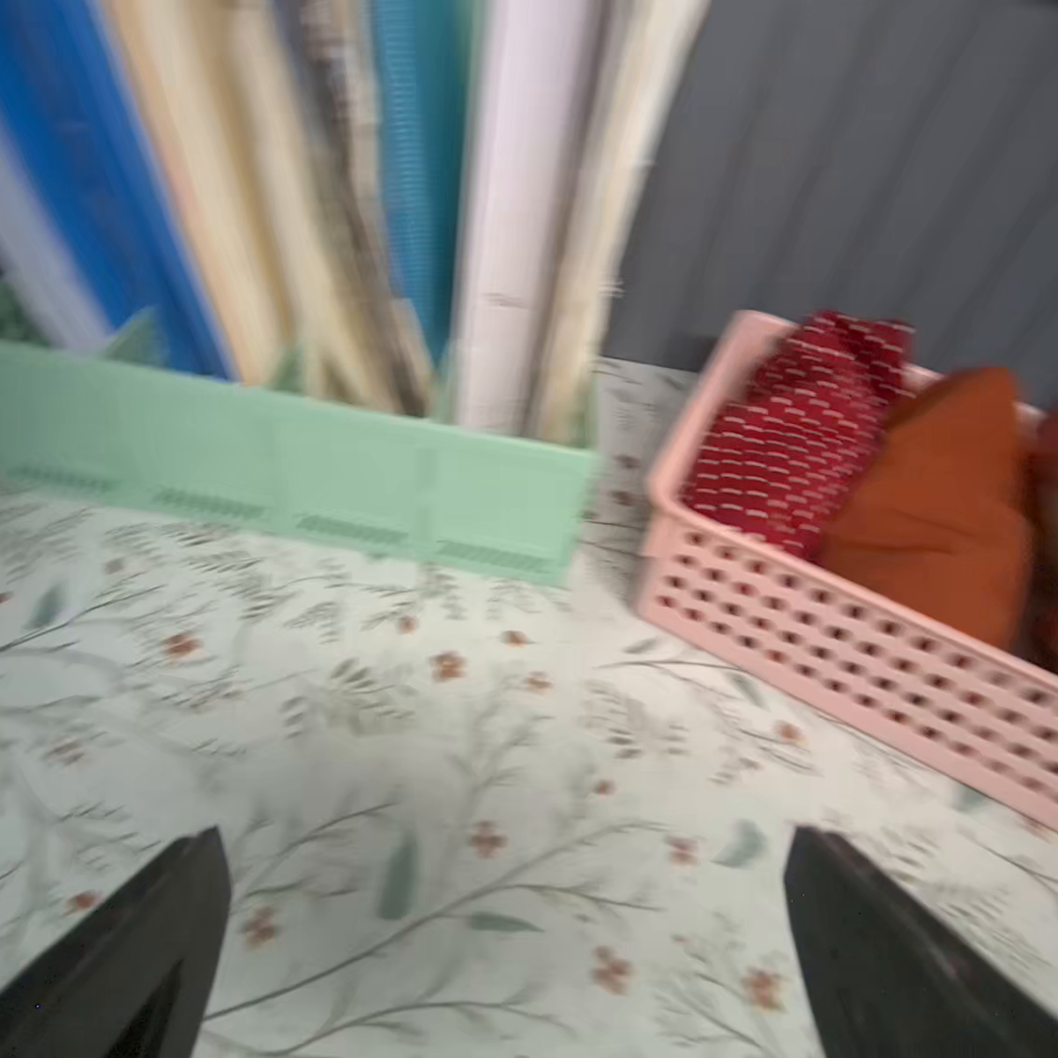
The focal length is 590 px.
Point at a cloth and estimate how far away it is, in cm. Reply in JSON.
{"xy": [791, 443], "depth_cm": 33.5}
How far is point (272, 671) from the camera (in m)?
0.283
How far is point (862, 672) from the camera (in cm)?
28.3
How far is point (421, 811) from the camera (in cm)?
24.7
